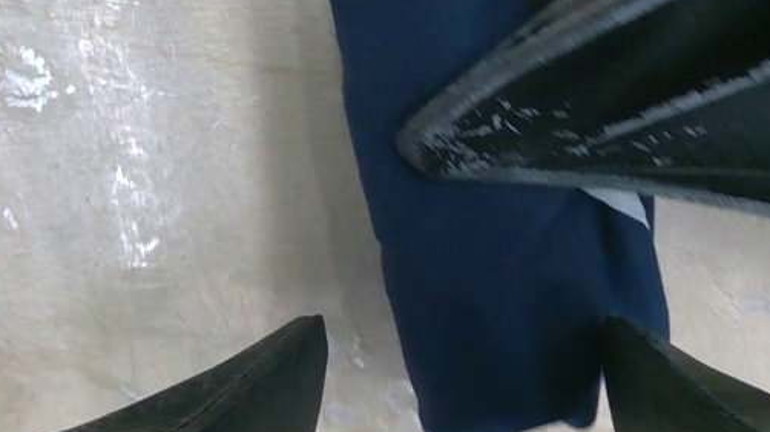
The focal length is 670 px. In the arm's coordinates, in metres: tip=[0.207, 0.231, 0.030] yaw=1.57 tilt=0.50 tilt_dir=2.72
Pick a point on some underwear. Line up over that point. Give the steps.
Underwear: at (502, 262)
Spot straight below the gripper: (463, 328)
Error right in the image ≈ 0.009 m
Error up in the image ≈ 0.015 m
Image right, in the arm's axes = (cos(yaw), sin(yaw)) = (cos(1.57), sin(1.57)) = (0.001, 1.000)
Image up, in the arm's axes = (-sin(yaw), cos(yaw)) = (-1.000, 0.001)
Move = error right × image right + error up × image up = 0.009 × (0.001, 1.000) + 0.015 × (-1.000, 0.001) = (-0.015, 0.009) m
Goal = tip + move = (0.207, 0.231) + (-0.015, 0.009) = (0.192, 0.240) m
Distance to move = √((-0.015)² + 0.009²) = 0.017 m
Lined up before moving (within 0.02 m)? 0.017 < 0.02, so yes
